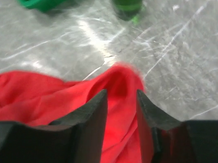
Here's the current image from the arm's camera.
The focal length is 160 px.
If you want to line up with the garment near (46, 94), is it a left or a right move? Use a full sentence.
The garment near (46, 94) is positioned to the gripper's left.
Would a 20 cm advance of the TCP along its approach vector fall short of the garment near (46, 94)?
nope
